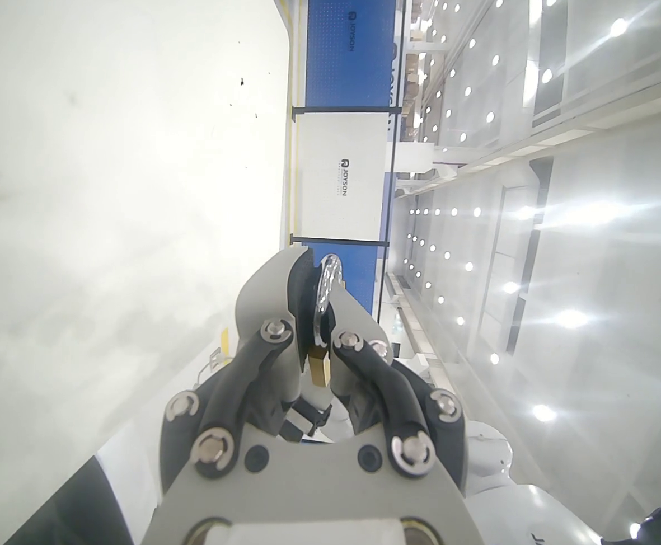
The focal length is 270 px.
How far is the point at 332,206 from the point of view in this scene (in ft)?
9.873

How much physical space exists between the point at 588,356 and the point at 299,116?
4.871 meters

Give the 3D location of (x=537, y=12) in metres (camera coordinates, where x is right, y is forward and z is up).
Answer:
(3.374, 4.002, 4.236)

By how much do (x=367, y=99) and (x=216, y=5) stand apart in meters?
2.823

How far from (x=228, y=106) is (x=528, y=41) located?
6284 millimetres

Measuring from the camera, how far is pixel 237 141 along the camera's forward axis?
40.9cm

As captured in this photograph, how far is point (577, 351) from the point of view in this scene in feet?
12.326

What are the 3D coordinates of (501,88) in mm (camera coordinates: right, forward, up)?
(3249, 4994, 3492)

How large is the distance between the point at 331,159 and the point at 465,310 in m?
5.528

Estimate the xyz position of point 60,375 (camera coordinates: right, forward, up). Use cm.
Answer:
(-19.4, 17.2, -7.4)

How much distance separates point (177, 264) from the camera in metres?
0.298

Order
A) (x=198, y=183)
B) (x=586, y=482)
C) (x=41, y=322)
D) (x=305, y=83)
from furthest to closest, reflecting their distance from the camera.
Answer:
(x=586, y=482) > (x=305, y=83) > (x=198, y=183) > (x=41, y=322)

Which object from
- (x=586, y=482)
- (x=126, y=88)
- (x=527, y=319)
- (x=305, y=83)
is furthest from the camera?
(x=527, y=319)

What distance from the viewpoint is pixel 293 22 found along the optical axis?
261.4 cm

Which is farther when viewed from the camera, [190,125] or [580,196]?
[580,196]

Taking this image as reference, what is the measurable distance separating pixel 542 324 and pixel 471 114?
4.759 metres

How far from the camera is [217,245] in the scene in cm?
38.8

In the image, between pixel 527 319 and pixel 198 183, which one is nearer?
pixel 198 183

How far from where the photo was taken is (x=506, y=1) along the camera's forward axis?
4662mm

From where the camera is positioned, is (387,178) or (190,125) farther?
(387,178)

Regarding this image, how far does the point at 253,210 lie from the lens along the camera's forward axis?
513mm

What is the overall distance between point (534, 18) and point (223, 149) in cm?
645.3

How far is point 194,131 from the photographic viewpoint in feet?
0.988
